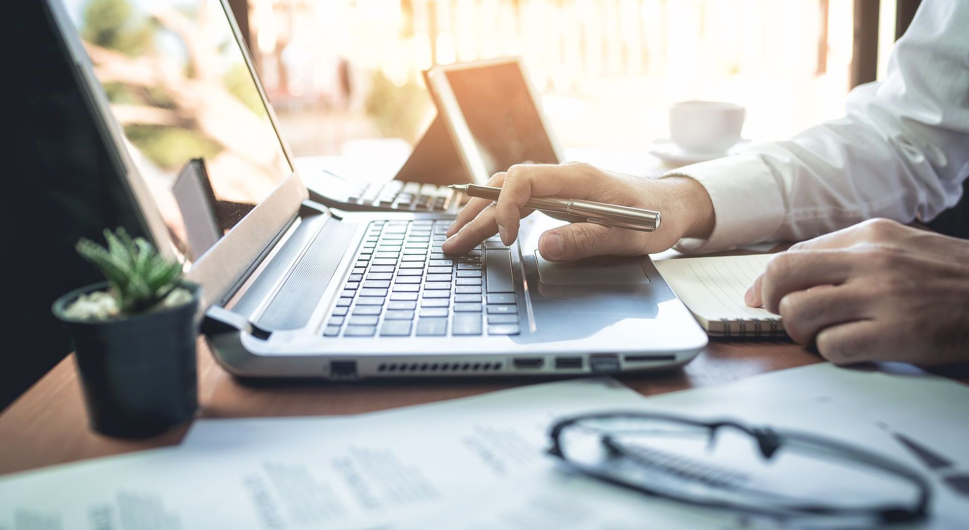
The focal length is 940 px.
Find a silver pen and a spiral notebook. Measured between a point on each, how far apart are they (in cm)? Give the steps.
Silver pen: at (578, 209), depth ≈ 59.0 cm
Spiral notebook: at (722, 294), depth ≈ 55.4 cm
Gap across the image ≈ 9.6 cm
Depth gap = 59.0 - 55.4 = 3.6 cm
Total distance = sqrt(gap across the image^2 + depth gap^2) = sqrt(9.6^2 + 3.6^2) = 10.3 cm
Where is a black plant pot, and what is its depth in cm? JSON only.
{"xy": [136, 367], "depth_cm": 40.3}
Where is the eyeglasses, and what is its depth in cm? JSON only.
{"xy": [743, 467], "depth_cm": 38.2}
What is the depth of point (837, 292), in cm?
47.5
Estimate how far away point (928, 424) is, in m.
0.414
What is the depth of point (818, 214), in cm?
69.7
